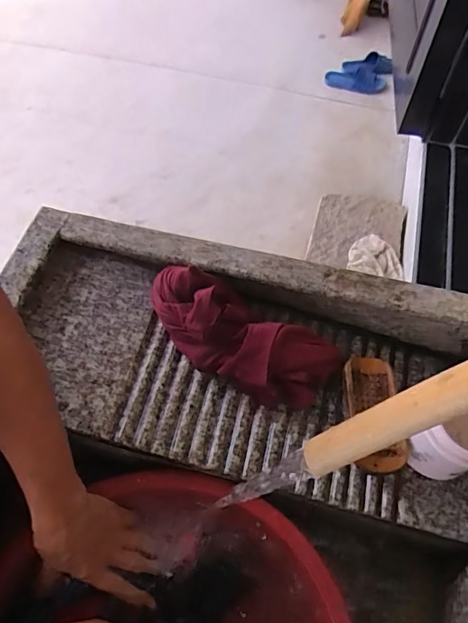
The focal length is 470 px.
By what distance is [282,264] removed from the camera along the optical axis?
540 mm

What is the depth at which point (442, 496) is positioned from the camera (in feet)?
1.66

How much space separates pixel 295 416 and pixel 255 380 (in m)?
0.07

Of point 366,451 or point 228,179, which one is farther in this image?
point 228,179

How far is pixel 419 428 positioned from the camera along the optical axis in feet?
0.78

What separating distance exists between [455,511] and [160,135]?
1755 mm

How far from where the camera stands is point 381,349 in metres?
0.59

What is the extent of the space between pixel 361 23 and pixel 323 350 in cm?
228.1

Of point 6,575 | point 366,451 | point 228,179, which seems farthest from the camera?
point 228,179

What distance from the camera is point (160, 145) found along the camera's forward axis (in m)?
1.87

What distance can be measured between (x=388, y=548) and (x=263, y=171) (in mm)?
1501

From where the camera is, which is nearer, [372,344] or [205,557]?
[205,557]

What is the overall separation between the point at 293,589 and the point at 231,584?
0.07 meters

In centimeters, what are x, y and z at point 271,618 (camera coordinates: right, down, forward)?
(3.9, 31.8, 46.5)

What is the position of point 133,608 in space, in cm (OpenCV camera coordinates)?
(-10.1, 30.0, 45.5)

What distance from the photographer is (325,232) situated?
1.44m

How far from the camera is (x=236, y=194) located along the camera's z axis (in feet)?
5.55

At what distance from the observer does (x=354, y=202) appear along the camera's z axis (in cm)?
150.1

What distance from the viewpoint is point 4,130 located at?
76.60 inches

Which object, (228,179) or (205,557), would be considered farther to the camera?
(228,179)

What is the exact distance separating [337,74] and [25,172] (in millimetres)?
1328

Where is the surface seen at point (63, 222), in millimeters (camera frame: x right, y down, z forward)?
(-201, -105, 566)

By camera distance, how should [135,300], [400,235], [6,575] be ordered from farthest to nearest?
[400,235] → [135,300] → [6,575]
